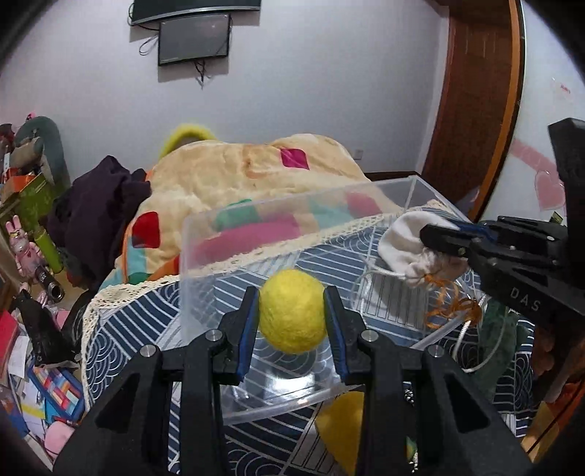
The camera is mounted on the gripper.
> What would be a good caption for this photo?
Robot grippers work around a clear plastic bin on a bed in a cluttered room.
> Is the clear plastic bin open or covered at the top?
open at the top
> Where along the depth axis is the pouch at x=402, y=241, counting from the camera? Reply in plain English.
I'd estimate 17.4 centimetres.
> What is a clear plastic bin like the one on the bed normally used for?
It is normally used for storing and carrying things.
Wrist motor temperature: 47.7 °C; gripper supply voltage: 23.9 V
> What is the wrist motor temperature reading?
The wrist motor temperature is 47.7 °C.
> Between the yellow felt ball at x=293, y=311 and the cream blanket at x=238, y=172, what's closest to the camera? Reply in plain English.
The yellow felt ball is closer.
